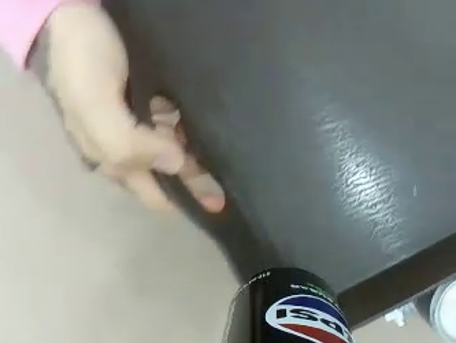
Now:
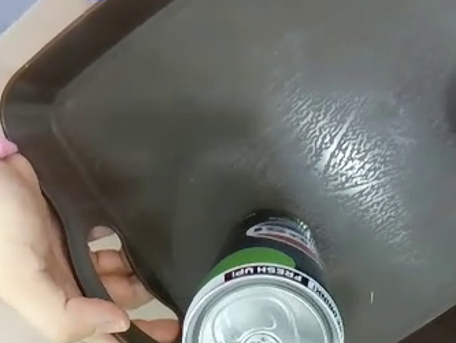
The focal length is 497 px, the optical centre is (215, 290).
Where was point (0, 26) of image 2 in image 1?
out of view
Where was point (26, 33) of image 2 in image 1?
out of view
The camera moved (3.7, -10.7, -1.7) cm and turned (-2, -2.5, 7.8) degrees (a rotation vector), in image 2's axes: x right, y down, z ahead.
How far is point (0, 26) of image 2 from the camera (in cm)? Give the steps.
Same point in image 1: out of view, so can't triangulate
Estimated depth ≈ 122.5 cm
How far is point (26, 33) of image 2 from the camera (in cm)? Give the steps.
Same point in image 1: out of view, so can't triangulate
Estimated depth ≈ 42.0 cm
